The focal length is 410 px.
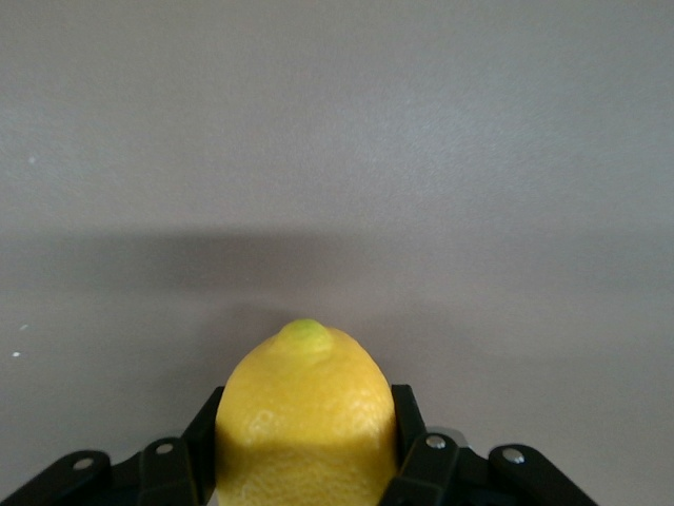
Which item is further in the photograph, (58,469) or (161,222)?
(161,222)

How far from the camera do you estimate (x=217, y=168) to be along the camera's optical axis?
0.629ft

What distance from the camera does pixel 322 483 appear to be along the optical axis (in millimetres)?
111

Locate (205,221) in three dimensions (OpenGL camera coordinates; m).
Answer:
(-0.064, 0.016, -0.195)

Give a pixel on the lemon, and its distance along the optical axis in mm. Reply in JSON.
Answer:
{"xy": [305, 421], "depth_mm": 114}

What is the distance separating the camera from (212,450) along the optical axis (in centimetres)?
12.7

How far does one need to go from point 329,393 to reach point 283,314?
8.5 centimetres

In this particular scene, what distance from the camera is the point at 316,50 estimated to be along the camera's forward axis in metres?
0.186

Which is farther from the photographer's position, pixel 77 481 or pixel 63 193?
pixel 63 193

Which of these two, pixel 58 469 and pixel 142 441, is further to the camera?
pixel 142 441

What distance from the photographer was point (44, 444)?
0.679 ft

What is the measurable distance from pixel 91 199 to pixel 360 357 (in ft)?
0.490

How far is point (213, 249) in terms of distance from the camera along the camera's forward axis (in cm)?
19.6

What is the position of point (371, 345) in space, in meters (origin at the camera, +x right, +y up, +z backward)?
(0.016, -0.045, -0.203)

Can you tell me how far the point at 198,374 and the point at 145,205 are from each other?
87 millimetres

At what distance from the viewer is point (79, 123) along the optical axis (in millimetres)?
188

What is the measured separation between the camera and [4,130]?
0.617 ft

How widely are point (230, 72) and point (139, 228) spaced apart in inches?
3.34
